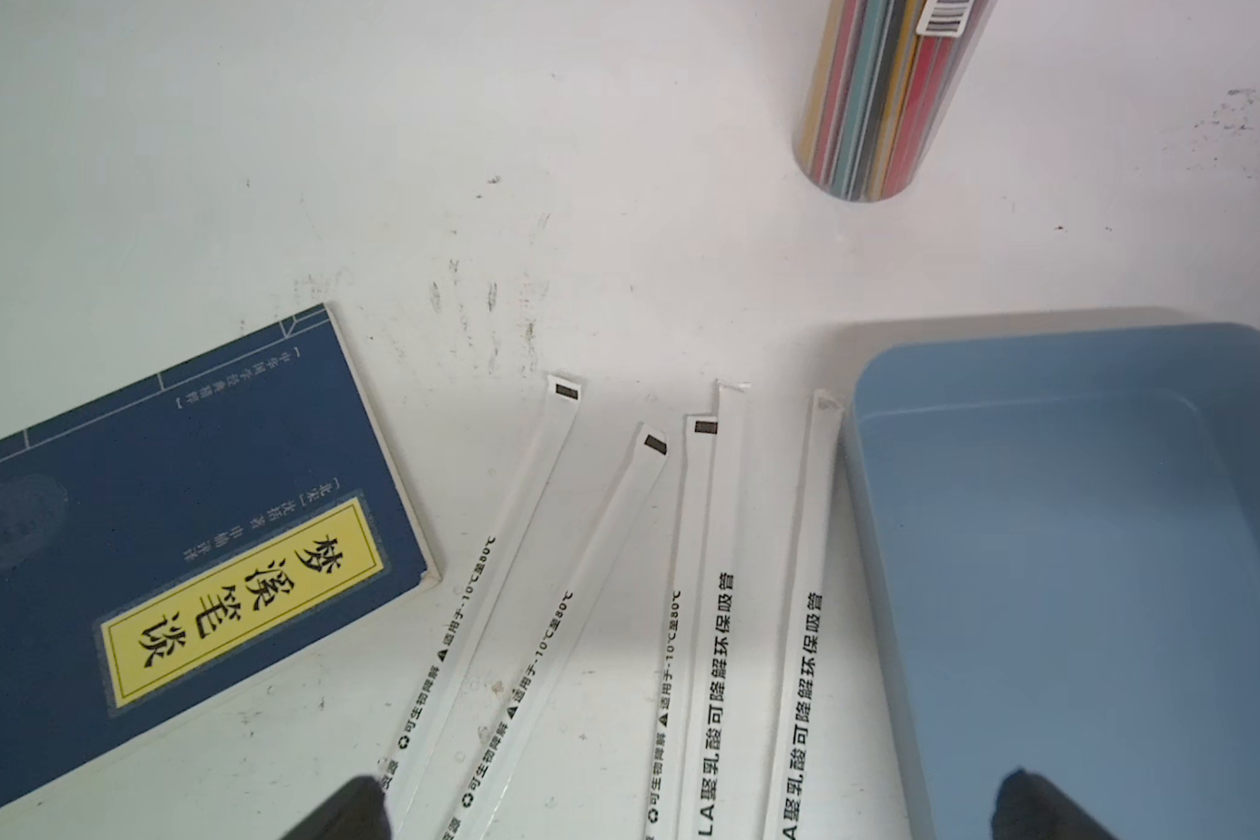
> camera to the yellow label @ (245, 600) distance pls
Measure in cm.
~21.9 cm
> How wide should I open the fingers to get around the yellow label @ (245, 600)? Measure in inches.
~1.2 in
